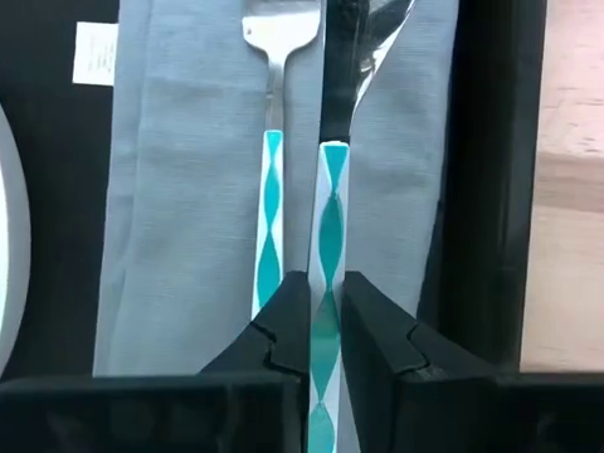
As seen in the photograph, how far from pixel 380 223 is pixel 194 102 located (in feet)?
0.28

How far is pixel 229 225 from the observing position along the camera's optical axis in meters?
0.16

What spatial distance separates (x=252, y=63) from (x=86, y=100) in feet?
0.25

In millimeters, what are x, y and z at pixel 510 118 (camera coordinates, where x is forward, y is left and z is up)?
(131, -66, 34)

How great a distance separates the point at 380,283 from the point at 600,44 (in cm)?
11.3

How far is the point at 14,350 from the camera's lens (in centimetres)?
18.1

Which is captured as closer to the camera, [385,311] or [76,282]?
[385,311]

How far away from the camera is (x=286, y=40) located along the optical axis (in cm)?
15.2

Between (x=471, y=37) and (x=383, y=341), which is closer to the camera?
(x=383, y=341)

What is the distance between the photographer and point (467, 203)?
144mm

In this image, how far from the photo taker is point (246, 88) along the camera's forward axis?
15.5 cm

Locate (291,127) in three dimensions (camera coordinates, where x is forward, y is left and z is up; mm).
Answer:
(153, 4, 37)

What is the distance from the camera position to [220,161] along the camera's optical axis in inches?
6.17

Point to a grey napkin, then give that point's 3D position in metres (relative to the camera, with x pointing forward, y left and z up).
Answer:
(171, 189), at (0.159, 0.051, 0.014)

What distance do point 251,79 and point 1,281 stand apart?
12.1 cm

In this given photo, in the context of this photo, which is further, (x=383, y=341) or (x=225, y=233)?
(x=225, y=233)

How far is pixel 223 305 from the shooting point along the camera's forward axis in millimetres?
155

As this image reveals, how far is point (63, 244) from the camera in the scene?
17.6 cm

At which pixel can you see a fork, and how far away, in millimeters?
(272, 151), 150 millimeters

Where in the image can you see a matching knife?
(336, 76)
